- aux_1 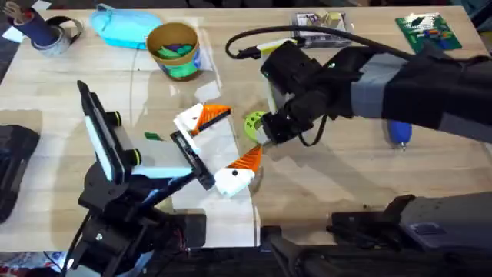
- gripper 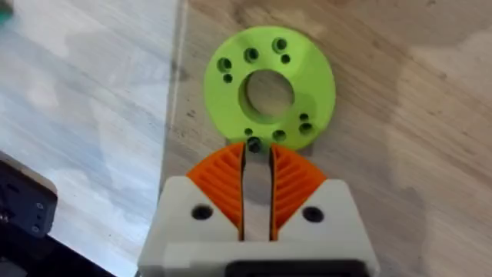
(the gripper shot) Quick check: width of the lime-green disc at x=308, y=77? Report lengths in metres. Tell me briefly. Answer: The lime-green disc at x=308, y=77: about 0.090 meters.
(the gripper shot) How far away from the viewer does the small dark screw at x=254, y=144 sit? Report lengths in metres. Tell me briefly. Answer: 0.200 meters or so.
